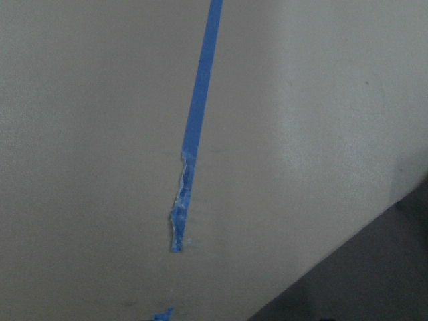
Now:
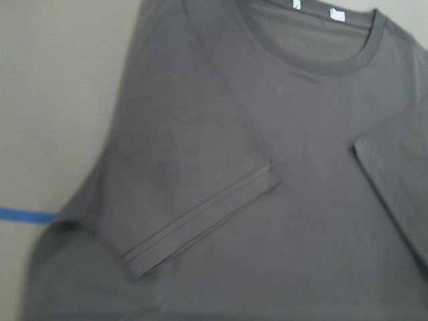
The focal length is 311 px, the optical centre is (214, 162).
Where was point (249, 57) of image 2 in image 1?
out of view
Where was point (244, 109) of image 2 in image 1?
out of view
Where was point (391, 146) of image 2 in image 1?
out of view
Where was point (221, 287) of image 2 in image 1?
out of view
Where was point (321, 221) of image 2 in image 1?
out of view
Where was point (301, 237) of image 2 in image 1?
out of view
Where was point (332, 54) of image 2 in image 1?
out of view
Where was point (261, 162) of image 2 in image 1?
out of view
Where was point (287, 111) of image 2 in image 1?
out of view
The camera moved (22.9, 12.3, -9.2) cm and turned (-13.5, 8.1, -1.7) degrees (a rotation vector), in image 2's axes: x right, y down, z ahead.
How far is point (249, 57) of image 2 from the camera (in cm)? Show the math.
In image 1: out of view, so can't triangulate
Depth by eye ≈ 33.7 cm
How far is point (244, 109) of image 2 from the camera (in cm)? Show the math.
In image 1: out of view, so can't triangulate
Depth by eye ≈ 32.1 cm
